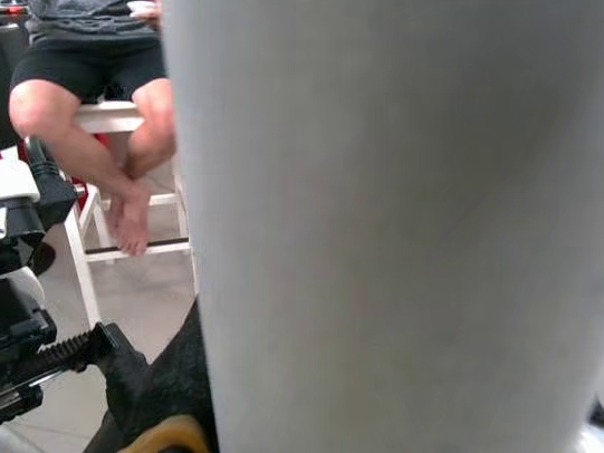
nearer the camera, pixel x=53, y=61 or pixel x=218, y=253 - pixel x=218, y=253
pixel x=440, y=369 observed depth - 5.6 cm
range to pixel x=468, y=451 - 6.2 cm
